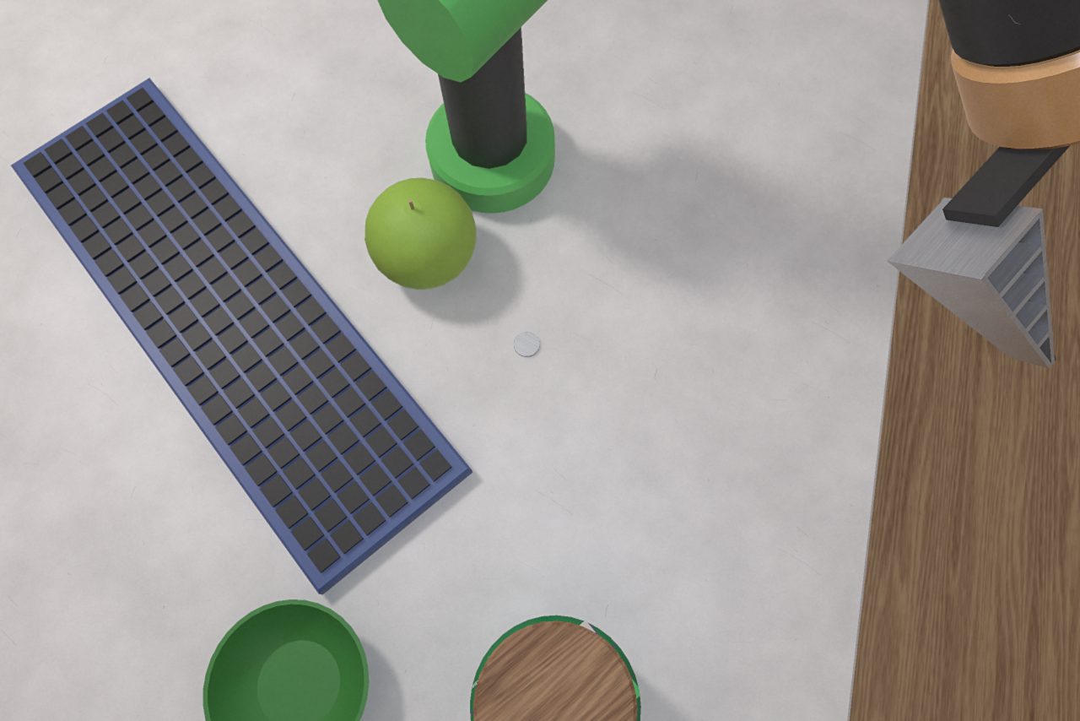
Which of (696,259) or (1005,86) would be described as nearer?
(1005,86)

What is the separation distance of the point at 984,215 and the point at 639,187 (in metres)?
0.40

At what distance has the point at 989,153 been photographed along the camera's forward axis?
1.59 meters

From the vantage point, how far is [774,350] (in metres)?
0.61

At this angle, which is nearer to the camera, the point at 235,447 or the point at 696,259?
the point at 235,447

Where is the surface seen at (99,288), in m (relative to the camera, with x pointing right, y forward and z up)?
(-0.334, 0.626, 0.055)

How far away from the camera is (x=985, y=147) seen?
159.9 cm

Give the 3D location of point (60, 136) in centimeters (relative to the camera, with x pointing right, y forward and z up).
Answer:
(-38.9, 67.0, 18.2)

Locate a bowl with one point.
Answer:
(288, 667)

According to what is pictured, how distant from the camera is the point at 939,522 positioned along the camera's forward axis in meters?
1.36

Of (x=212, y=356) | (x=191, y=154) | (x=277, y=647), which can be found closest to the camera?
(x=277, y=647)

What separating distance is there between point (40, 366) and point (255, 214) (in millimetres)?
195

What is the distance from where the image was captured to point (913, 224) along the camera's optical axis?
154.7 cm

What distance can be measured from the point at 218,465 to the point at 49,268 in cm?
22.0

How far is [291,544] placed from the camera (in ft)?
1.83

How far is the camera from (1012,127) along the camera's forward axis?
28.4cm

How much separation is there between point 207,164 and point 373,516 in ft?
1.04

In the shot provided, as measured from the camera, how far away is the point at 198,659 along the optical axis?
0.55 m
